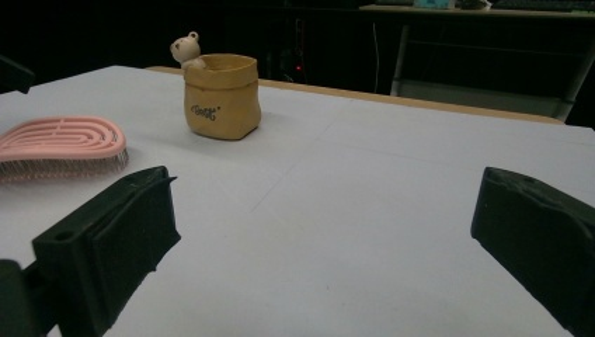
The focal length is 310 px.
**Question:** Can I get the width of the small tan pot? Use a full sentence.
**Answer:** The width across the small tan pot works out to 7.5 centimetres.

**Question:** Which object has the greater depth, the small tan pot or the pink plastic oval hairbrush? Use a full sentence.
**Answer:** Between the small tan pot and the pink plastic oval hairbrush, the more distant from the lens is the small tan pot.

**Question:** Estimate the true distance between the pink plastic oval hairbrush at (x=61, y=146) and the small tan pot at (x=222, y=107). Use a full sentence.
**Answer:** The pink plastic oval hairbrush at (x=61, y=146) and the small tan pot at (x=222, y=107) are 14.2 centimetres apart.

